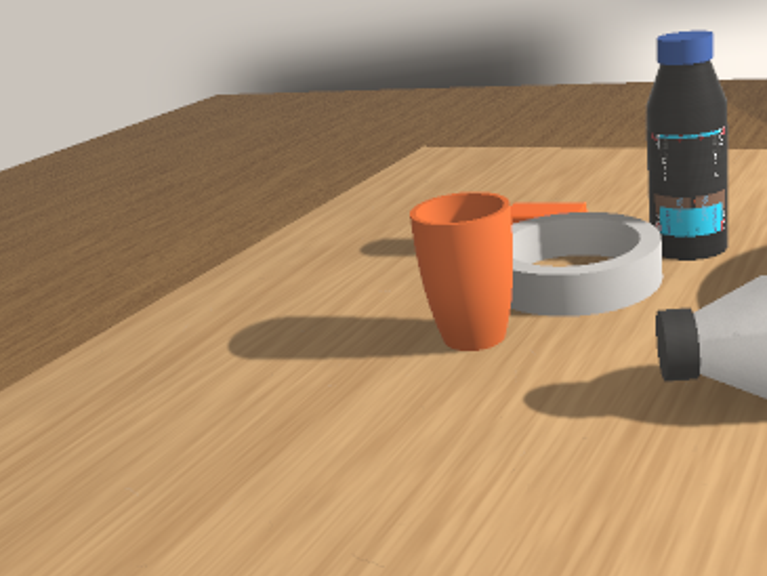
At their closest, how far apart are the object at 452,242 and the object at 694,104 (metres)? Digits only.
0.115
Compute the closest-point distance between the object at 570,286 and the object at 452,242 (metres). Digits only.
0.014
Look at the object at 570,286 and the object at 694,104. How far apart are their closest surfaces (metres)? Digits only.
0.008
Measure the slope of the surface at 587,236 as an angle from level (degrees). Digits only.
90
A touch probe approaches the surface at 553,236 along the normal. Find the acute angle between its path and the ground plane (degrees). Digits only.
0
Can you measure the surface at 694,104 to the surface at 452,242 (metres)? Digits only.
0.170
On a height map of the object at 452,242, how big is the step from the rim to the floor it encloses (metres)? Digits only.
0.068
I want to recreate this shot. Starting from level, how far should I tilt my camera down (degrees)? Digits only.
22
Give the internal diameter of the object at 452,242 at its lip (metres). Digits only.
0.044
